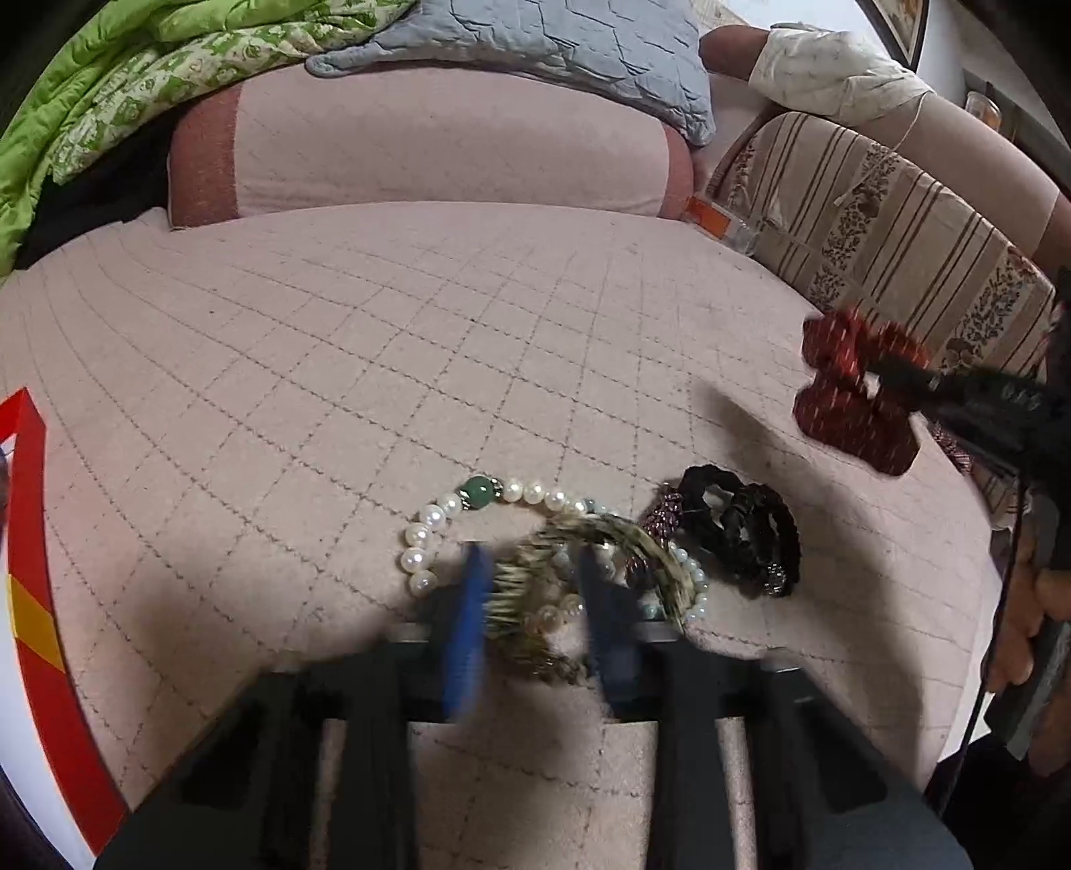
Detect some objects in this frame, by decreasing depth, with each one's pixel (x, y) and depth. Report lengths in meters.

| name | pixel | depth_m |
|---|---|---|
| orange box | [705, 215] | 0.585 |
| pink bolster cushion | [288, 138] | 0.293 |
| black hair tie | [755, 537] | 0.165 |
| pearl necklace | [479, 491] | 0.153 |

